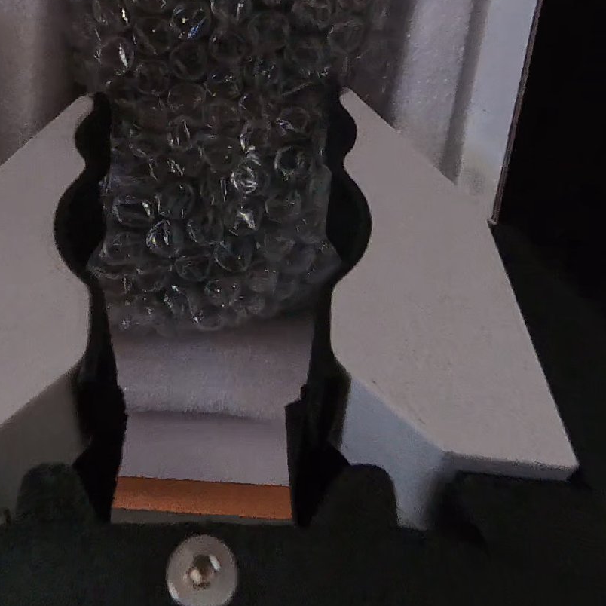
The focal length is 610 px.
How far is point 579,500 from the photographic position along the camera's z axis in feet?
0.229

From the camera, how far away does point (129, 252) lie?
0.147 m

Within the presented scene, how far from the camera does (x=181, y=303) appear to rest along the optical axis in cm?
15.8

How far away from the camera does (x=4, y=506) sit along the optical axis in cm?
7.1

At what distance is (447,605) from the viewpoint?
0.058 m

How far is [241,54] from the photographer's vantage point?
0.127 meters

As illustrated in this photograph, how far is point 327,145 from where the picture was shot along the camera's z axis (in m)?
0.140

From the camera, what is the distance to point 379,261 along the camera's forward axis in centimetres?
8.9
